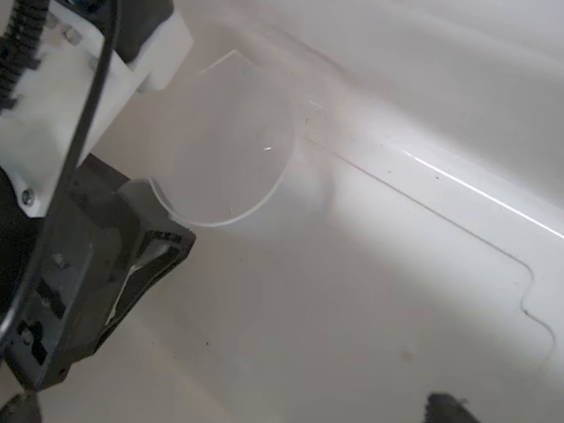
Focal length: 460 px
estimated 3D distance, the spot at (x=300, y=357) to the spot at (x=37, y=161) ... 7.1 in
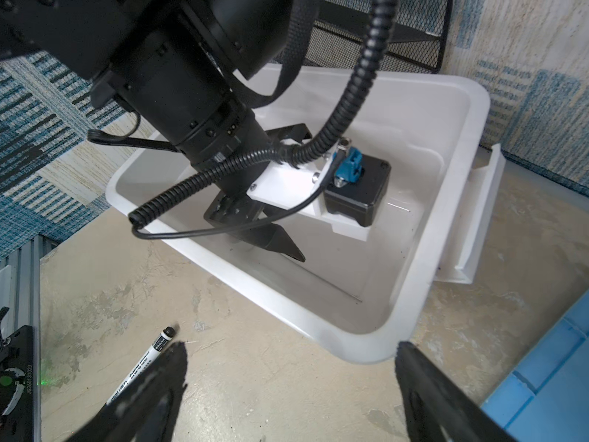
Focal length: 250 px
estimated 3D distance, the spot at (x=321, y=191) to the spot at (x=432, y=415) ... 4.2 in
